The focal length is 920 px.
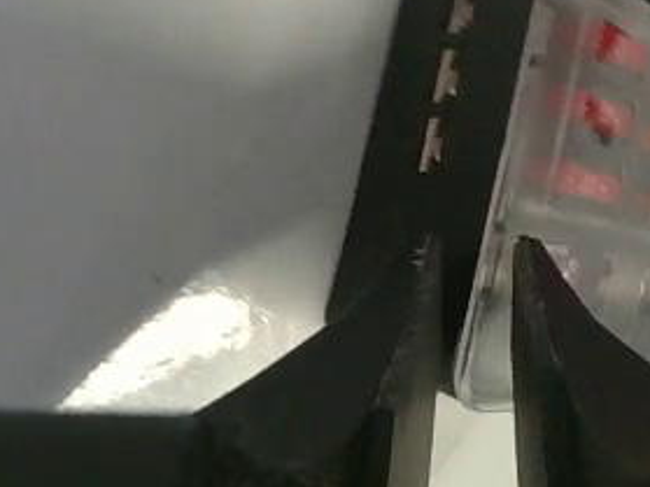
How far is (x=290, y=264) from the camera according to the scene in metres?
0.16

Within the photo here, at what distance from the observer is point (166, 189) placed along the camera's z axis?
14.5 cm

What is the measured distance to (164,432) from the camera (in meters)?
0.04

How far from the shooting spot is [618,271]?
0.557 feet

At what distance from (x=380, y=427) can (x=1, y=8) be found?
8.0cm

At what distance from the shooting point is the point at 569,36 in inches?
5.73

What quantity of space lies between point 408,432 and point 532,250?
59 mm

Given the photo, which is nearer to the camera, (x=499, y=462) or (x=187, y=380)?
(x=187, y=380)

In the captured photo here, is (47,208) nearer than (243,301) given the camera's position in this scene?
Yes

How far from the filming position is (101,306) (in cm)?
14.3

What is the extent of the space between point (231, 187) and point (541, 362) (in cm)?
7.4

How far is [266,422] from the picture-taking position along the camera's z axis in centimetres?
7.9

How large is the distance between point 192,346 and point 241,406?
0.234 feet

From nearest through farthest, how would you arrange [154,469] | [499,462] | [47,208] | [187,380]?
1. [154,469]
2. [47,208]
3. [187,380]
4. [499,462]

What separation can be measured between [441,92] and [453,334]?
0.04 meters

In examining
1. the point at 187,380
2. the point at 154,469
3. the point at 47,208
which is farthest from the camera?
the point at 187,380

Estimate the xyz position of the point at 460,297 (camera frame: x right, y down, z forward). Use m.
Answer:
(0.022, 0.009, 0.147)

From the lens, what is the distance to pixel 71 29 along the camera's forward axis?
0.13 meters

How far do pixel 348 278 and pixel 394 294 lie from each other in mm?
52

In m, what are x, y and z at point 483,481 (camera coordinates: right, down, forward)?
(0.037, 0.054, 0.213)

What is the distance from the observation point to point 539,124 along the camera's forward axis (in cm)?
14.7

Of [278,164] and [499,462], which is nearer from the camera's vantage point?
[278,164]

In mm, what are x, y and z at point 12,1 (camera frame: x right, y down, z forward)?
(-40, -32, 124)
